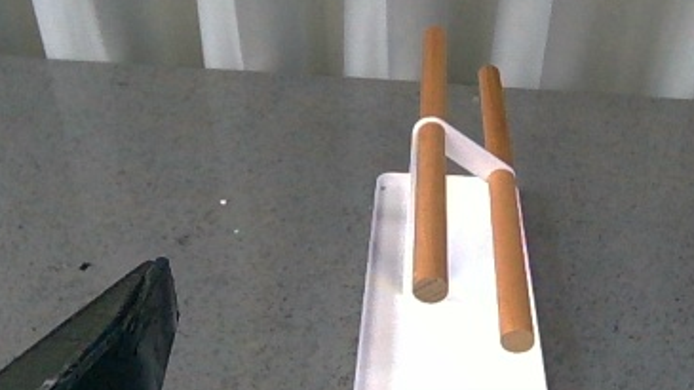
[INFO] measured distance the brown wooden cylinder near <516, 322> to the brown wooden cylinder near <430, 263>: 5cm
